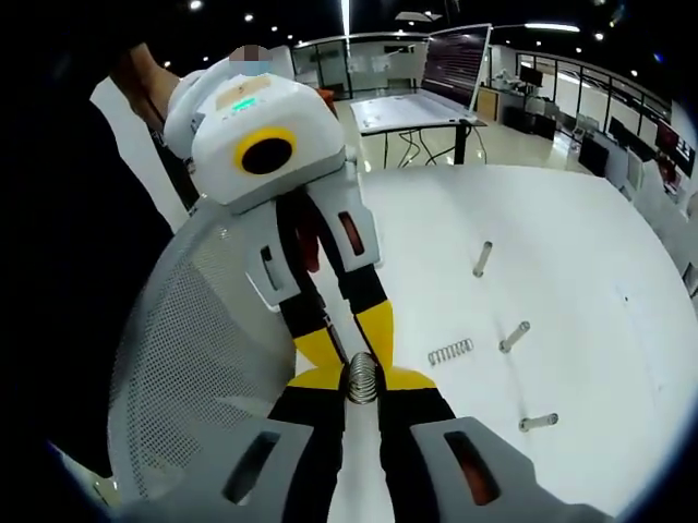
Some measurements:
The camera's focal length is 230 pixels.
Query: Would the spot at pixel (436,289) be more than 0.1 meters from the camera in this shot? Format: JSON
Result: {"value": true}
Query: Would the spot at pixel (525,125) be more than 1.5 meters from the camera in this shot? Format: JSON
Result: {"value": true}
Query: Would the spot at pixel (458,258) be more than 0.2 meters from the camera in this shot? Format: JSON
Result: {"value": true}
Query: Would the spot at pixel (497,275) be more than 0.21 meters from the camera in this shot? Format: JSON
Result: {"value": true}
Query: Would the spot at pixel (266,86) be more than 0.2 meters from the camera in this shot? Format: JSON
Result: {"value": false}
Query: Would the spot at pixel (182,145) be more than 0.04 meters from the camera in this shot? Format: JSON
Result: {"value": true}
